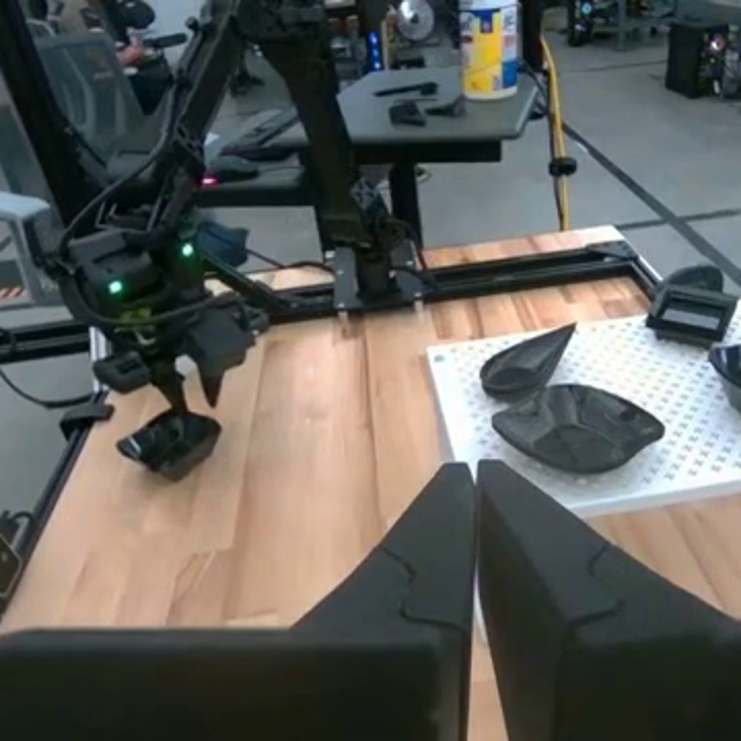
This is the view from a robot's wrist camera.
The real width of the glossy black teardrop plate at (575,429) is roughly 88 mm.
